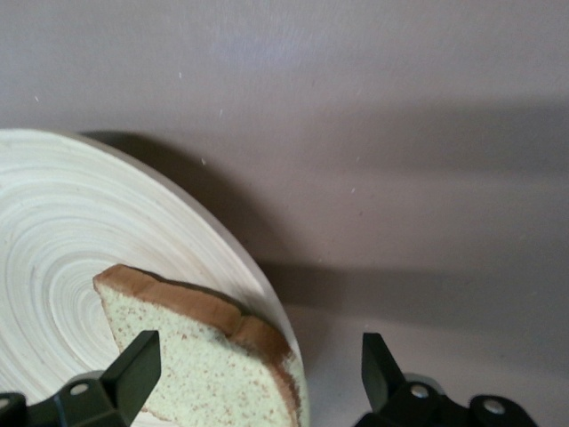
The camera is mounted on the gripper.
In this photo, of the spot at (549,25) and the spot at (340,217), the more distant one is the spot at (340,217).
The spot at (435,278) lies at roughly 0.19 m from the camera.
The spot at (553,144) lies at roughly 0.15 m from the camera.
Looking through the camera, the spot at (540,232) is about 0.17 m away.
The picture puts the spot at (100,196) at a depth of 0.19 m.
